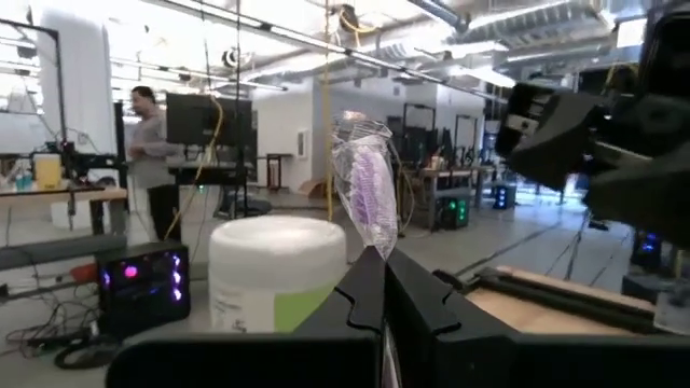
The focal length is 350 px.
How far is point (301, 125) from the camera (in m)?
5.943
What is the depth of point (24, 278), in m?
2.140
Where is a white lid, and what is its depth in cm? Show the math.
Location: (274, 252)
Edge pixels: (209, 253), (345, 253)
Span in pixels = 345 − 209 = 136 px
Real span ≈ 9.8 cm
Distance = focal length × real span ÷ span in pixels = 350 × 9.8 ÷ 136 = 25.2 cm
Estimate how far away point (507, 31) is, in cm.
453.9
